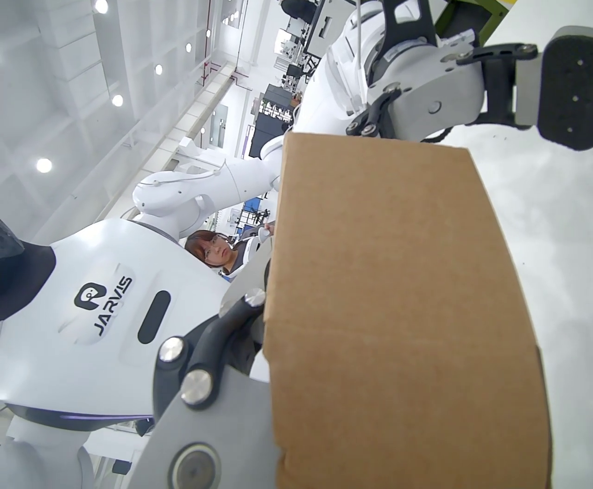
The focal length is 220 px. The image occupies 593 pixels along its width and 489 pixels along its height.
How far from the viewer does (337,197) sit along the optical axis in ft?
0.24

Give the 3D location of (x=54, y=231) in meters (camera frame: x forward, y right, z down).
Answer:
(3.574, -4.067, -0.030)

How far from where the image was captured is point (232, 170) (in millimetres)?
457

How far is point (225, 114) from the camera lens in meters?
6.15

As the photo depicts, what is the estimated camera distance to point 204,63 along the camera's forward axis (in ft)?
20.32

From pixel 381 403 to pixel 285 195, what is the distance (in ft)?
0.20

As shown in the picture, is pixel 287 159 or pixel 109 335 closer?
pixel 287 159

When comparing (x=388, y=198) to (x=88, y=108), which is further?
(x=88, y=108)

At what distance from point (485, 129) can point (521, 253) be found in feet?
0.75

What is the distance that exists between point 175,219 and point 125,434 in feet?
15.62

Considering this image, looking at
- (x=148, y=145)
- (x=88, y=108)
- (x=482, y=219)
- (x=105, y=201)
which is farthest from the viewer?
(x=148, y=145)

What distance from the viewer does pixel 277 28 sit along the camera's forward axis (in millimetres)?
5599

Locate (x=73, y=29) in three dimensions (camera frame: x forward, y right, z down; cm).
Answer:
(288.6, -326.5, -309.7)

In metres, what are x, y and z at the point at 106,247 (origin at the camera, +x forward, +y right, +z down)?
(0.300, -0.257, 0.020)

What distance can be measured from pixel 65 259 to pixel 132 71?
18.797 feet

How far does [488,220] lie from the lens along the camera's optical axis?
0.07 m

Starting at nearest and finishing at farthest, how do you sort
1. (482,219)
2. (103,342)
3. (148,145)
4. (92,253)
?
(482,219), (103,342), (92,253), (148,145)

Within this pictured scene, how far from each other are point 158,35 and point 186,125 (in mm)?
1971

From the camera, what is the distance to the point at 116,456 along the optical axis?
9.760 ft

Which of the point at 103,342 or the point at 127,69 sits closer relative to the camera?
the point at 103,342

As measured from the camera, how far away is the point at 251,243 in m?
1.00

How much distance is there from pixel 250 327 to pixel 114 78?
587.2 cm

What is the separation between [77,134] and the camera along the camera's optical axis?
360.1cm
